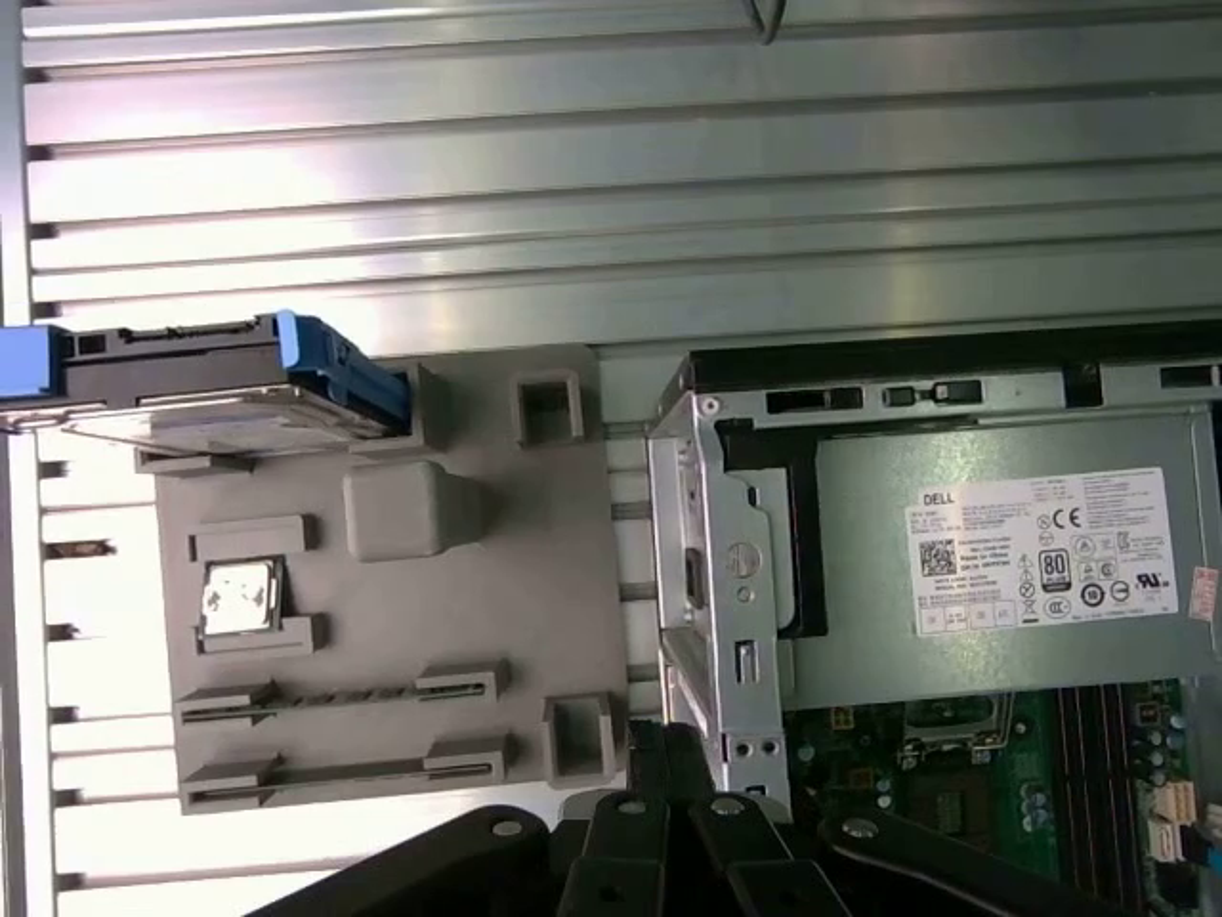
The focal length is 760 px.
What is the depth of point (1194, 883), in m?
0.347
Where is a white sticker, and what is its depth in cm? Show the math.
Location: (1072, 549)
Opposite edges: (912, 562), (1168, 540)
Apparent size = sqrt((1168 - 912)^2 + (562 - 540)^2) = 257 px
Physical size: about 7.6 cm
Depth = focal length * physical size / apparent size = 760 * 7.6 / 257 = 22.5 cm
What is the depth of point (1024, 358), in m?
0.208
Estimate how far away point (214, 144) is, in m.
0.377
